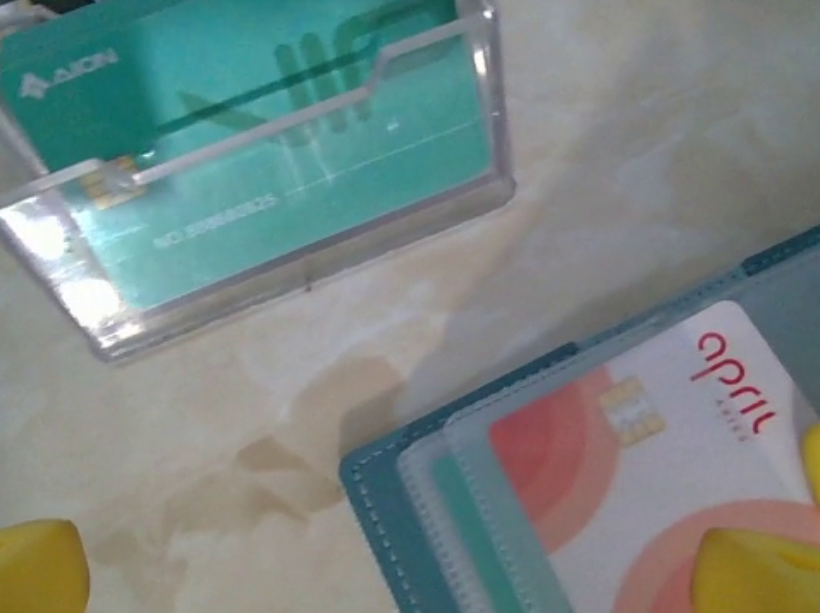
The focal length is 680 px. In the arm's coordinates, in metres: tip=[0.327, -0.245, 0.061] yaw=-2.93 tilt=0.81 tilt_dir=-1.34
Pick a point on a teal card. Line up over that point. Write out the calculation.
Teal card: at (275, 50)
Where the gripper would land: (393, 561)
Error right in the picture ≈ -0.022 m
Error up in the picture ≈ 0.093 m
Picture right, in the arm's axes = (cos(yaw), sin(yaw)) = (cos(-2.93), sin(-2.93)) = (-0.978, -0.210)
Picture up, in the arm's axes = (-sin(yaw), cos(yaw)) = (0.210, -0.978)
Move = error right · picture right + error up · picture up = -0.022 · (-0.978, -0.210) + 0.093 · (0.210, -0.978) = (0.041, -0.086) m
New position = tip + move = (0.327, -0.245) + (0.041, -0.086) = (0.368, -0.331) m
Distance to move = √(0.041² + (-0.086)²) = 0.095 m
Already lined up (within 0.02 m)? 0.095 ≥ 0.02, so no
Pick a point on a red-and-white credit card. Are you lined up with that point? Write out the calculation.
Red-and-white credit card: at (652, 464)
Where the gripper would land: (393, 561)
Error right in the picture ≈ 0.051 m
Error up in the picture ≈ 0.018 m
Picture right, in the arm's axes = (cos(yaw), sin(yaw)) = (cos(-2.93), sin(-2.93)) = (-0.978, -0.210)
Picture up, in the arm's axes = (-sin(yaw), cos(yaw)) = (0.210, -0.978)
Move = error right · picture right + error up · picture up = 0.051 · (-0.978, -0.210) + 0.018 · (0.210, -0.978) = (-0.046, -0.028) m
New position = tip + move = (0.327, -0.245) + (-0.046, -0.028) = (0.281, -0.273) m
Distance to move = √((-0.046)² + (-0.028)²) = 0.054 m
Lined up (within 0.02 m)? 0.054 ≥ 0.02, so no
